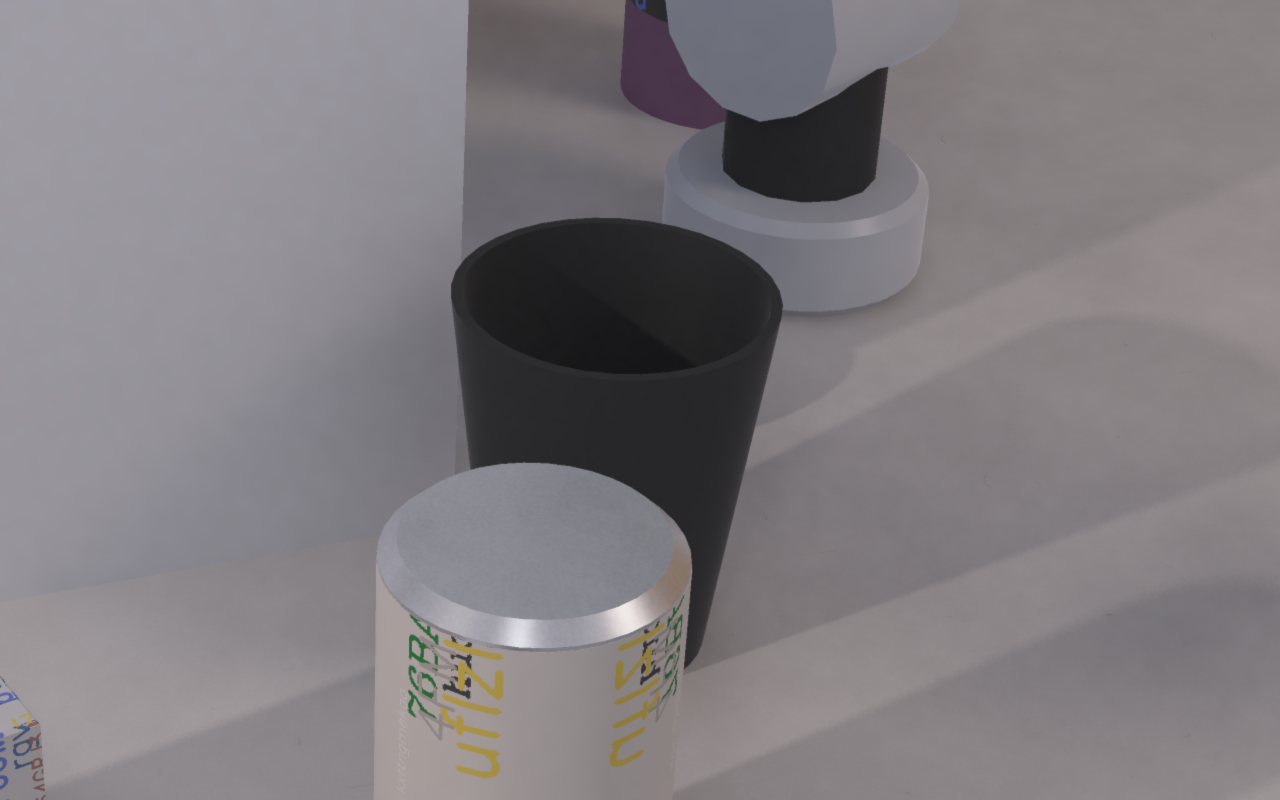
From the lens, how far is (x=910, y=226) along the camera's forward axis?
2.939 feet

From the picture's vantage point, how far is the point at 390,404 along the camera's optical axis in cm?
74.9

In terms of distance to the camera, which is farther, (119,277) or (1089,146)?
(1089,146)

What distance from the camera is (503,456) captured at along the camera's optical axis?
2.221 ft

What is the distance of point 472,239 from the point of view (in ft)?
3.045

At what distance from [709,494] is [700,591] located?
0.036m

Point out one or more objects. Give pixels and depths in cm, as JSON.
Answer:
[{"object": "cup", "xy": [621, 326], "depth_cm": 73.0}]

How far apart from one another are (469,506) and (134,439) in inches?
7.30

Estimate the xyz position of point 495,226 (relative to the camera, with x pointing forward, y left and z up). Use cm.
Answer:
(93.7, 5.1, 6.1)

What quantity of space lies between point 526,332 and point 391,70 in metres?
0.080

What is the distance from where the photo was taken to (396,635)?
1.800 ft

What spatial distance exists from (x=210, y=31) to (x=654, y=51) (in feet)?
1.178

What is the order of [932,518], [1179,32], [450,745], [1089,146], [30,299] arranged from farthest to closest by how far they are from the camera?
[1179,32] → [1089,146] → [932,518] → [30,299] → [450,745]

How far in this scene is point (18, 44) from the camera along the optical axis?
2.140ft

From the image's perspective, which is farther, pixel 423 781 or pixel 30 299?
pixel 30 299

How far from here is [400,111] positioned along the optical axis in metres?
0.703

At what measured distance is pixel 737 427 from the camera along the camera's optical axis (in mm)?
677

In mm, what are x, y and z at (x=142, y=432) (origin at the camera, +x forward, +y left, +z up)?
(722, 134, -9)
